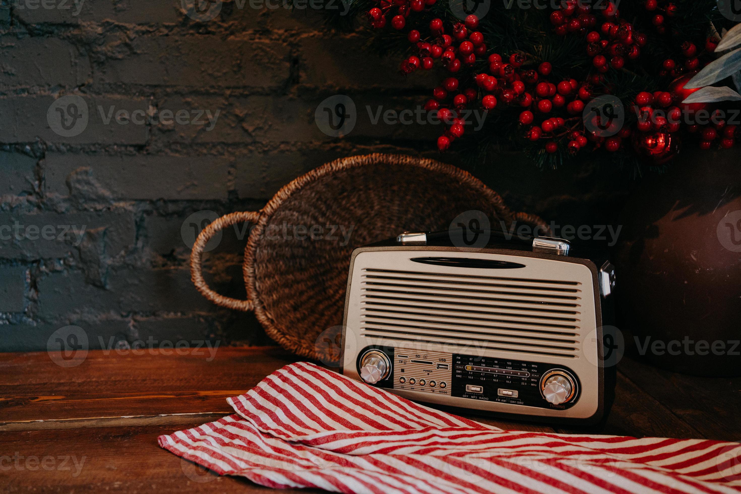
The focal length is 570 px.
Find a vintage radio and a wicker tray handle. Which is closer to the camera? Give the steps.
Vintage radio: at (482, 325), depth: about 51.3 cm
Wicker tray handle: at (199, 252), depth: about 65.2 cm
Compare the depths: 51.3 < 65.2
Answer: vintage radio
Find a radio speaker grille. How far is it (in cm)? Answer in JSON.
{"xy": [472, 310], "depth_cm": 51.5}
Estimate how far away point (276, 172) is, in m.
0.735
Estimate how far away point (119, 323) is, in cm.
74.0
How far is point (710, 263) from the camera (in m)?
0.561
